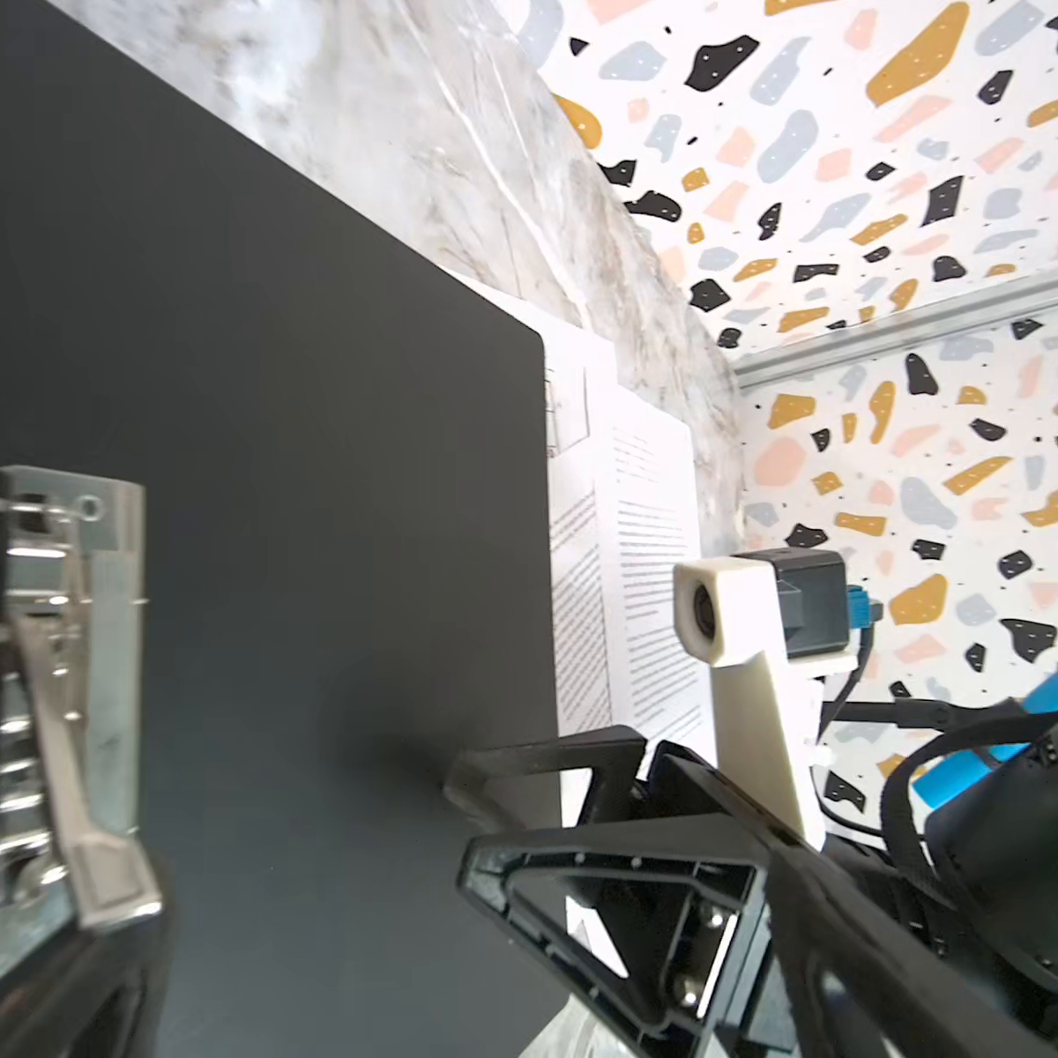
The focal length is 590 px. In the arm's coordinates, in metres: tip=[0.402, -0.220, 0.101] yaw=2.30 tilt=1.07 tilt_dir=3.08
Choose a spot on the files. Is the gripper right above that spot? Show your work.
Files: at (647, 549)
Going straight down, the gripper lands at: (190, 827)
Gap right in the picture ≈ 0.319 m
Gap up in the picture ≈ 0.119 m
Picture right, in the arm's axes = (cos(yaw), sin(yaw)) = (cos(2.30), sin(2.30)) = (-0.666, 0.746)
Picture up, in the arm's axes = (-sin(yaw), cos(yaw)) = (-0.746, -0.666)
Move = gap right × picture right + gap up × picture up = 0.319 × (-0.666, 0.746) + 0.119 × (-0.746, -0.666) = (-0.301, 0.159) m
New position = tip + move = (0.402, -0.220) + (-0.301, 0.159) = (0.101, -0.061) m
Distance to move = √((-0.301)² + 0.159²) = 0.340 m
Lined up (within 0.02 m)? 0.340 ≥ 0.02, so no
